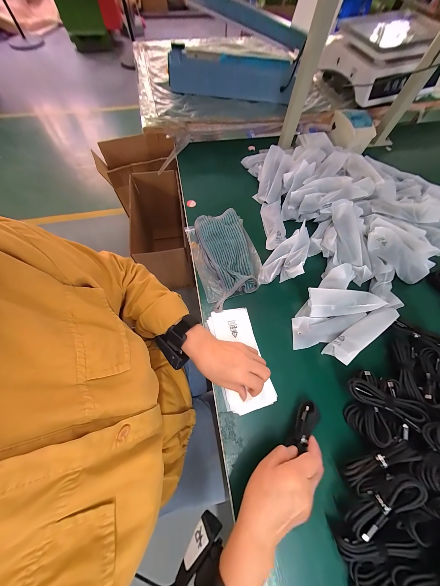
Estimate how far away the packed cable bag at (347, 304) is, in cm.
38.9
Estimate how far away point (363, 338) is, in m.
0.355
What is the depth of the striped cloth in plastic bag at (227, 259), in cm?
44.5
